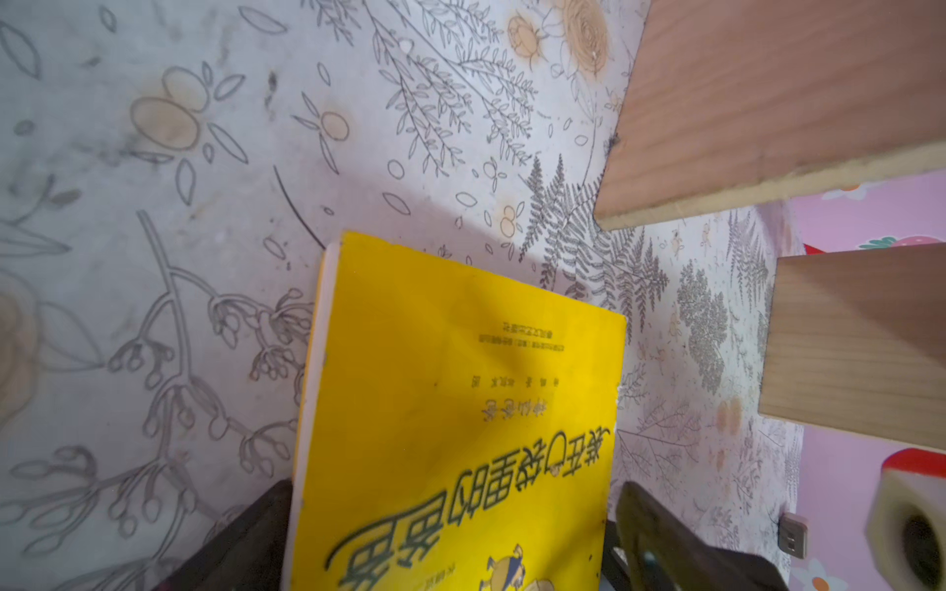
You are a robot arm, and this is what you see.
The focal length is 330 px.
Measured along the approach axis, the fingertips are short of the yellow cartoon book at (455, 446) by 9 millimetres.
